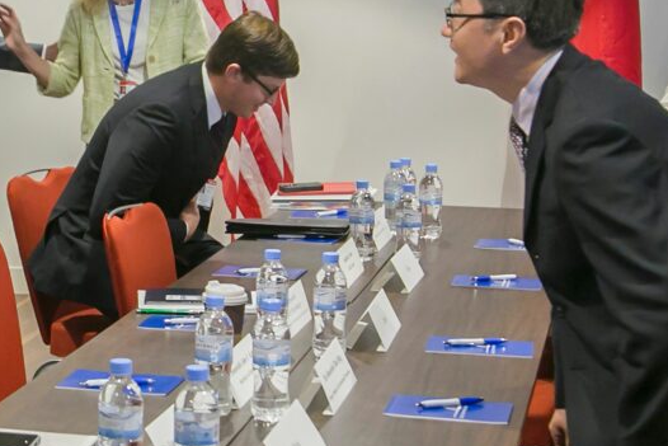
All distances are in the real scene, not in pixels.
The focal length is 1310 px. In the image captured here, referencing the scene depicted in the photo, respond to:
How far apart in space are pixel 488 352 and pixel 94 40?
114 inches

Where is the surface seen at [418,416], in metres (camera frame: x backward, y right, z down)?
(-2.41, 0.15, 0.35)

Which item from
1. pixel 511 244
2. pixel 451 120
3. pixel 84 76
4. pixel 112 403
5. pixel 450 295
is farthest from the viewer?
pixel 451 120

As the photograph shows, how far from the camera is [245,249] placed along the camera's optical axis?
13.0ft

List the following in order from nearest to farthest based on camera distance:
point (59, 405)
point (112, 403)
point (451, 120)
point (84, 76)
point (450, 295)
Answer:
1. point (112, 403)
2. point (59, 405)
3. point (450, 295)
4. point (84, 76)
5. point (451, 120)

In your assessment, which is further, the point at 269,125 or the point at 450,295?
the point at 269,125

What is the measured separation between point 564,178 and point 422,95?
430cm

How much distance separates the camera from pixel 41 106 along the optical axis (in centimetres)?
628

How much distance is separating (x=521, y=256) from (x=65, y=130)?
303 centimetres

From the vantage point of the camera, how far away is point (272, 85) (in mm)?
3906

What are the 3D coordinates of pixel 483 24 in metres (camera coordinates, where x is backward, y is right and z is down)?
(-2.27, 0.26, -0.34)

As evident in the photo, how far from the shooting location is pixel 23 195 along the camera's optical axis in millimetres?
4201

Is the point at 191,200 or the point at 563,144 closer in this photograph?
the point at 563,144

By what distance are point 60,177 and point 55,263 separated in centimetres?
63

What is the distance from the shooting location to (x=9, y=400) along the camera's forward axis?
95.8 inches

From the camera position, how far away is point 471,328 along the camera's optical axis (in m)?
3.08

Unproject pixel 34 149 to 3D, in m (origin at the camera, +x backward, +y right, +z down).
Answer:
(-6.30, -1.46, -0.36)

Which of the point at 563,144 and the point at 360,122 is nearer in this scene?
the point at 563,144

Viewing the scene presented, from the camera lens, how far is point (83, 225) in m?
3.86

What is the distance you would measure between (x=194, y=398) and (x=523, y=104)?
0.78 m

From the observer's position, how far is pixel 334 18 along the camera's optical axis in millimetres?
6319

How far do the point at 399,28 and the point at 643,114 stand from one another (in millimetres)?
4298

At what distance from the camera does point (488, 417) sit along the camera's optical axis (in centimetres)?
240
